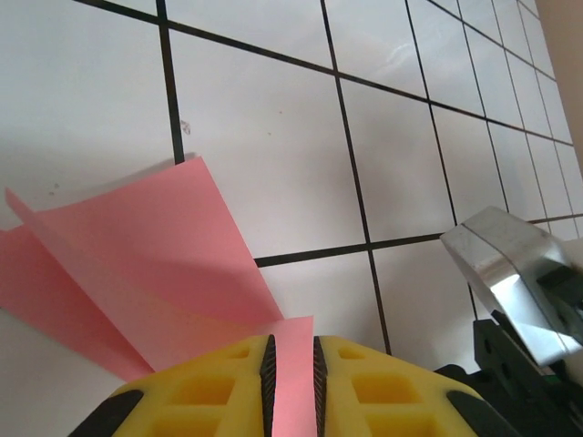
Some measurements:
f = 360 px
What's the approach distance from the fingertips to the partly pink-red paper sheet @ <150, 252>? 36 mm.
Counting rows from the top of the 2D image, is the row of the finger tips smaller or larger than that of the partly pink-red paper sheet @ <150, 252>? Larger.
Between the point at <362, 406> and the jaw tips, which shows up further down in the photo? The point at <362, 406>.
